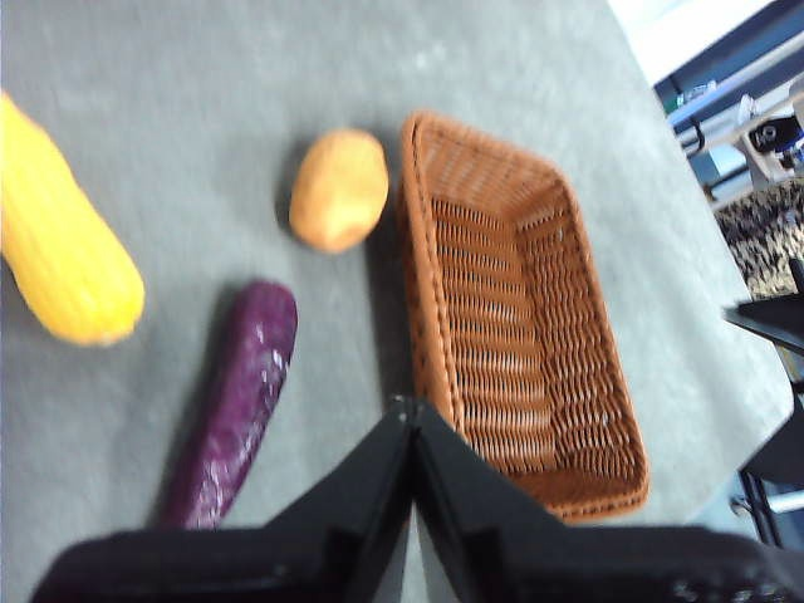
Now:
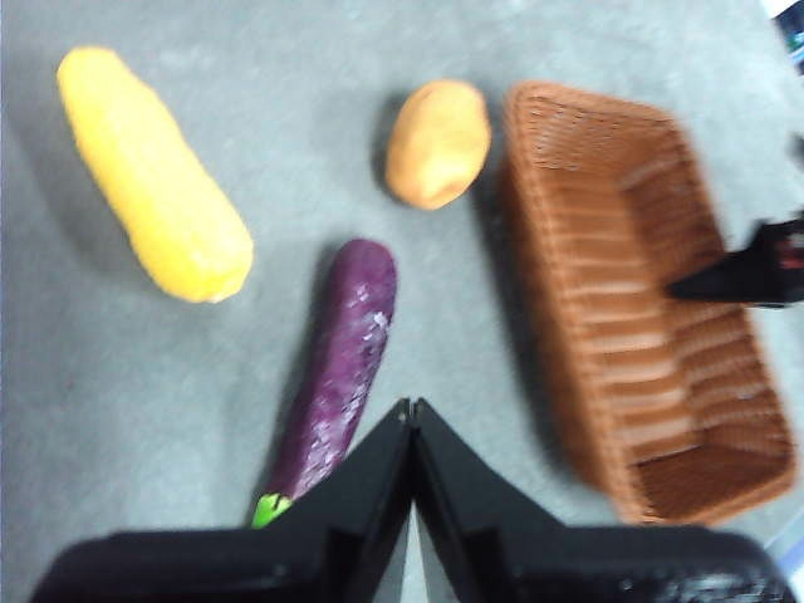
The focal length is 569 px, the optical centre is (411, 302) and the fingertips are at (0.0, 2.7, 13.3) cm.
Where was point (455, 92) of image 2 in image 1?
[358, 143]
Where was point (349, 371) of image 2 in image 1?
[246, 410]
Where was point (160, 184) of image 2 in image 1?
[50, 225]
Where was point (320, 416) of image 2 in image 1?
[214, 456]
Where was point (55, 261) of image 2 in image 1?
out of view
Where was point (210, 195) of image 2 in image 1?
[101, 236]
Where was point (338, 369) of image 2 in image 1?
[234, 409]
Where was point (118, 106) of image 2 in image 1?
[8, 147]
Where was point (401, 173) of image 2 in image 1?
[304, 218]
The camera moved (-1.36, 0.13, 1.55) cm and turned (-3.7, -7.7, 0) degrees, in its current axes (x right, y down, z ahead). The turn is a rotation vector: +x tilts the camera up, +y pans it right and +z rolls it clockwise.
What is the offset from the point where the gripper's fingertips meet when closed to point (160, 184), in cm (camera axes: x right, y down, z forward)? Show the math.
Same point in image 1: (50, 225)
Lens distortion: small
With the camera's turn undone = (50, 225) rotated by (3.7, 7.7, 0) degrees = (146, 194)
Parallax in x = 146 - 160 = -14 px
Pixels from centre = 146 - 411 = -265 px
Depth = (focal length * move right - pixels from centre * move ahead) / parallax = (569 * (-1.36) - (-265) * 1.55) / (-14) = (-773.84 - (-410.75)) / (-14) = -363.09 / (-14) = 25.9 cm
Right of the camera = (x - centre x) * depth / focal length = (160 - 411) * 25.9 / 569 = -11.4 cm
Down from the camera = (y - centre y) * depth / focal length = (184 - 302) * 25.9 / 569 = -5.4 cm
From the fingertips = (right, down, depth) - fingertips = (-11.4, -5.4, 25.9) - (0.0, 2.7, 13.3) = (-11.4, -8.1, 12.6) cm
Would closing now pinch that exact spot? no
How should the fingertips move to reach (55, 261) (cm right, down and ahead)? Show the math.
Same point in image 1: out of view, so can't triangulate
Depth ~ 25.9 cm
Right of the camera = (x - centre x) * depth / focal length = (55 - 411) * 25.9 / 569 = -16.2 cm
Down from the camera = (y - centre y) * depth / focal length = (261 - 302) * 25.9 / 569 = -1.9 cm
From the fingertips = (right, down, depth) - fingertips = (-16.2, -1.9, 25.9) - (0.0, 2.7, 13.3) = (-16.2, -4.6, 12.6) cm
Would closing now pinch that exact spot? no
